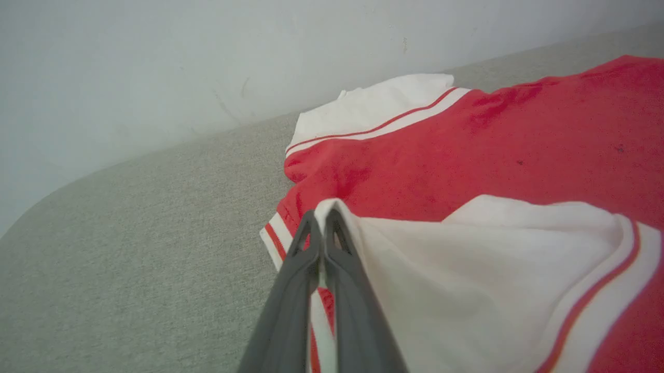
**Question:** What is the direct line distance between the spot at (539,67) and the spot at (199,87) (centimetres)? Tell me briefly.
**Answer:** roughly 40.9 cm

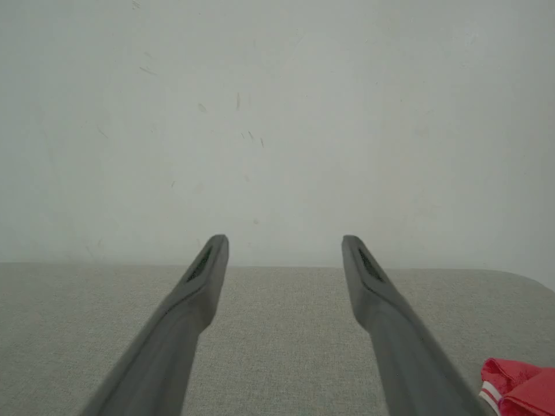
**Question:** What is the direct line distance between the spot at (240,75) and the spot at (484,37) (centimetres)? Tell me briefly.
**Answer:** roughly 35.7 cm

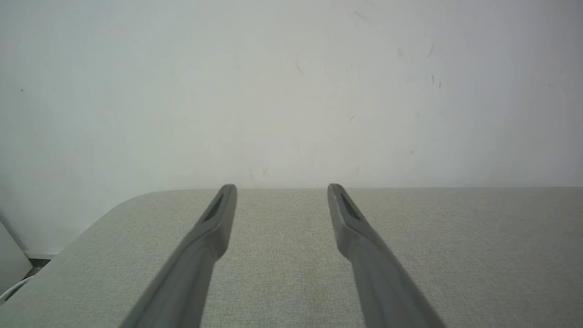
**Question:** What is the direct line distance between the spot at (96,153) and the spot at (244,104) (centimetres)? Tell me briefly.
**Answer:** roughly 39.1 cm

